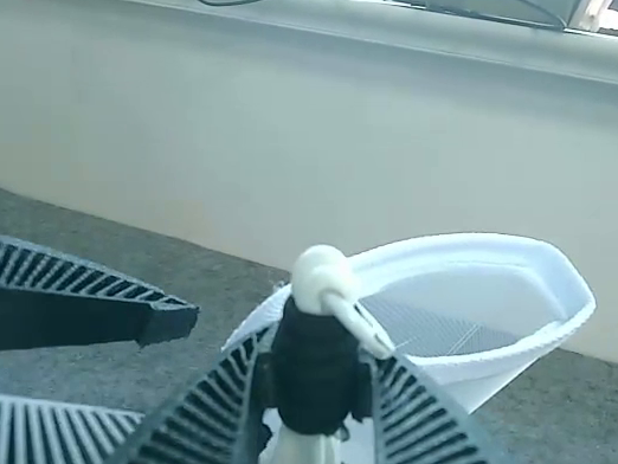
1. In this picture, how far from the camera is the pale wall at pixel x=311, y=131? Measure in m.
0.502
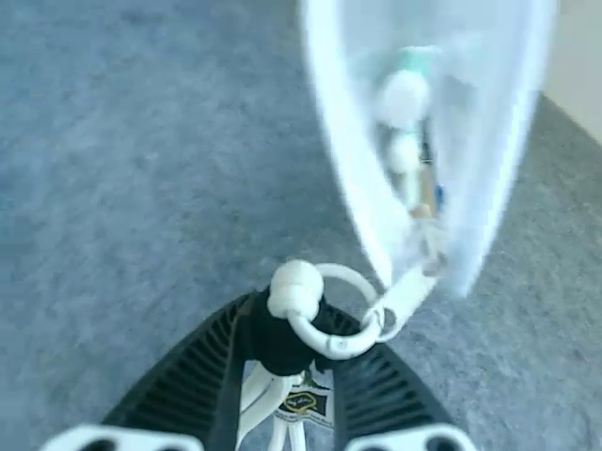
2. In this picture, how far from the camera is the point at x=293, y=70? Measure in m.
0.350
